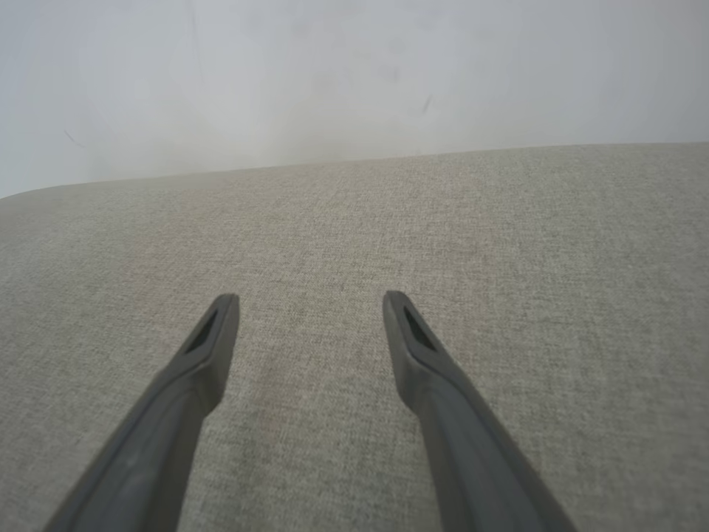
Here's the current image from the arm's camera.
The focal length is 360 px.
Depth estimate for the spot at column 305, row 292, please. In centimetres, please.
Depth: 15.7 centimetres.

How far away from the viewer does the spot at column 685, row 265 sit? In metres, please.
It's roughly 0.141 metres from the lens.

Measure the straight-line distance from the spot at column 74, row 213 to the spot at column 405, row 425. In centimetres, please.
Best guess: 32.2 centimetres.

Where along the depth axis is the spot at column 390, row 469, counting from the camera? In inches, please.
It's roughly 3.9 inches from the lens.

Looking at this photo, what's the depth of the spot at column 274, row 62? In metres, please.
About 0.410 metres from the camera.

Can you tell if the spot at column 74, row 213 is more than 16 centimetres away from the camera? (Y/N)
Y

